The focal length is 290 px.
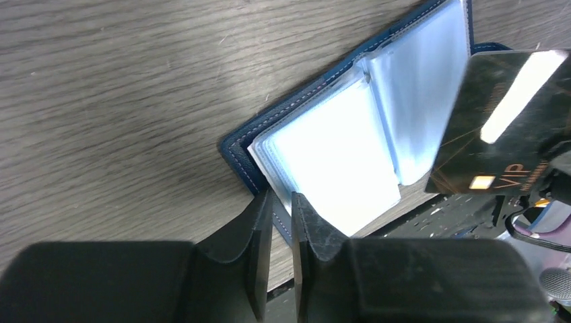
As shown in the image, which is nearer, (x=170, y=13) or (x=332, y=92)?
(x=170, y=13)

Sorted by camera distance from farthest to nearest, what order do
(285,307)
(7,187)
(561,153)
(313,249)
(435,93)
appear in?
(285,307) > (435,93) > (561,153) > (7,187) > (313,249)

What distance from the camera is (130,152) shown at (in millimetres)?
113

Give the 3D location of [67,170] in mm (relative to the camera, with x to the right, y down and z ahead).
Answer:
(-80, 3, 105)

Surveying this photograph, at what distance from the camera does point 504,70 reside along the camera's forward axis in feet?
0.354

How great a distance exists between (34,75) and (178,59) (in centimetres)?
4.4

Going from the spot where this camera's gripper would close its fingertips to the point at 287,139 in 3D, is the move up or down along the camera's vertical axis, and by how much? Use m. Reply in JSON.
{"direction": "up", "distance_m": 0.029}

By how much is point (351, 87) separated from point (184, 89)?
7.6 cm

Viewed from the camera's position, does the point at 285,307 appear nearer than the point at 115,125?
No

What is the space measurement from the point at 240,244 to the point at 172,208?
6.4 cm

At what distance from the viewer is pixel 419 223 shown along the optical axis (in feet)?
0.796

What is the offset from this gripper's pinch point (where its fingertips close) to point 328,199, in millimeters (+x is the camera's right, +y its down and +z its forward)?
(28, 3, 14)

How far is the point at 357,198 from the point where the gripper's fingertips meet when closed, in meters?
0.053

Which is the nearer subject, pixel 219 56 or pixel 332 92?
pixel 219 56

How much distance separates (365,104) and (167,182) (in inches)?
4.00

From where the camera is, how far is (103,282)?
0.102 feet

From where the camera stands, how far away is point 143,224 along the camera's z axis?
0.127 metres

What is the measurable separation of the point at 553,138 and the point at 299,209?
117mm

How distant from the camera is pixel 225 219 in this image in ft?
0.483

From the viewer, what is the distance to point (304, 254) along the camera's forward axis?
0.238 ft

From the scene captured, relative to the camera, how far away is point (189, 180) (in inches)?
5.10

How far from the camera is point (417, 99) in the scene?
16.2 cm

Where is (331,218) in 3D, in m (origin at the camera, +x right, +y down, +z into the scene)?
(0.027, 0.033, 0.171)

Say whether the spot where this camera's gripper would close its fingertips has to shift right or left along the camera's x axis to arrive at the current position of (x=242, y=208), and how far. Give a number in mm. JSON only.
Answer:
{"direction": "left", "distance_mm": 19}

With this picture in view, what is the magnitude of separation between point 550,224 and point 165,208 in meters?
0.509

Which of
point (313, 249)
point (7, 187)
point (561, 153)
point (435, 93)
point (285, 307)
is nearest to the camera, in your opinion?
point (313, 249)

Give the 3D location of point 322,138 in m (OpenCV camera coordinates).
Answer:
(0.018, -0.012, 0.144)
